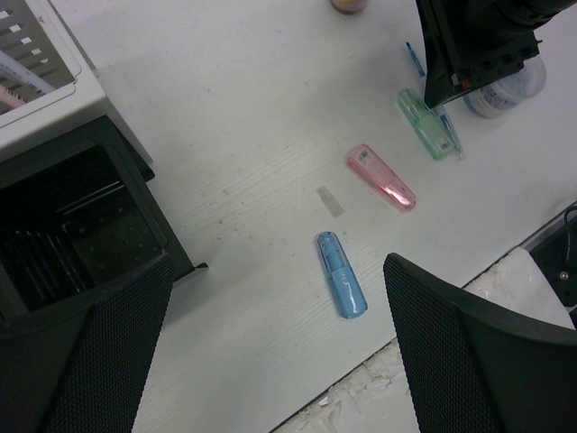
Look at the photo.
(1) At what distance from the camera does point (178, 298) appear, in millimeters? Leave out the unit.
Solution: 321
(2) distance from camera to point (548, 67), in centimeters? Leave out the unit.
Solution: 42.8
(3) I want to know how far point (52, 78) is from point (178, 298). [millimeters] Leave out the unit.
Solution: 216
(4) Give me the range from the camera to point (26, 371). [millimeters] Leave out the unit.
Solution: 68
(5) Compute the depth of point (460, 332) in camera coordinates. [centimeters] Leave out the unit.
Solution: 8.7
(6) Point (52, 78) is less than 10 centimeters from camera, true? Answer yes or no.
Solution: No.
